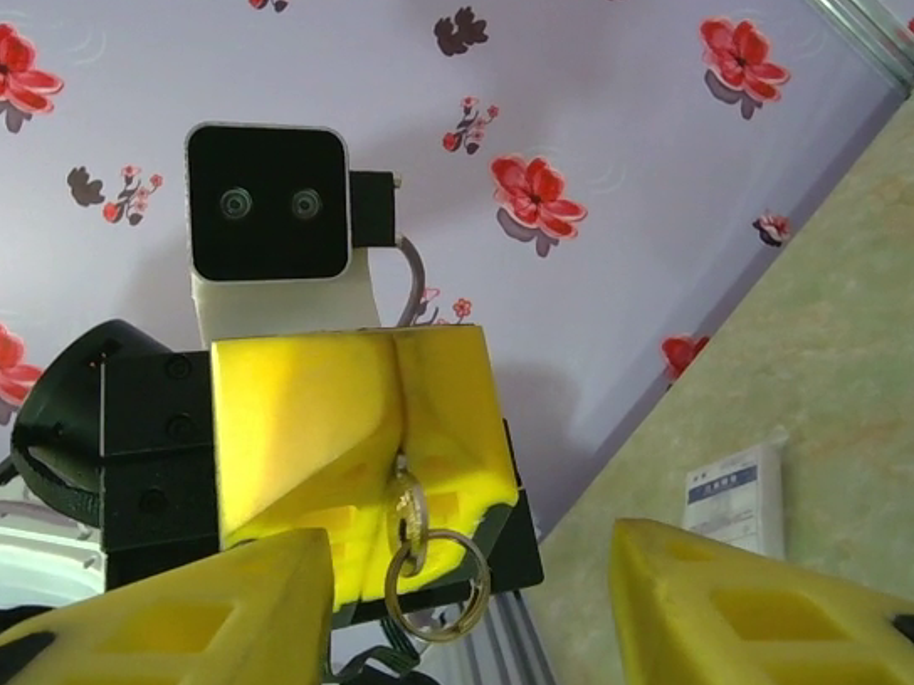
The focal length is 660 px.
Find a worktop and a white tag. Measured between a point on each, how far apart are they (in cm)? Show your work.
Worktop: at (874, 314), depth ≈ 48.2 cm
White tag: at (735, 499), depth ≈ 43.5 cm
Offset in the image plane ≈ 17.4 cm
Depth offset = 48.2 − 43.5 = 4.7 cm
Straight-line distance = √(offset in the image plane² + depth offset²) = √(17.4² + 4.7²) = 18.0 cm
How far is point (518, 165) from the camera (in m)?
0.708
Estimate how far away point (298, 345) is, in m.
0.097
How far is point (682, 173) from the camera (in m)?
0.726
